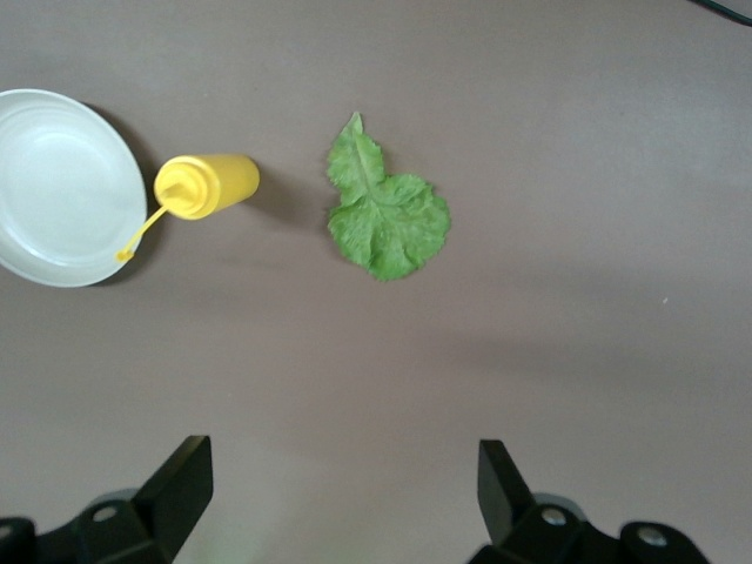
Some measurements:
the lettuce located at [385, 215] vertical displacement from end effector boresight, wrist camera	9.4 cm up
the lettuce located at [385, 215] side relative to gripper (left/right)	right
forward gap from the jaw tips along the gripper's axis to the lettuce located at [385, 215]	32.2 cm
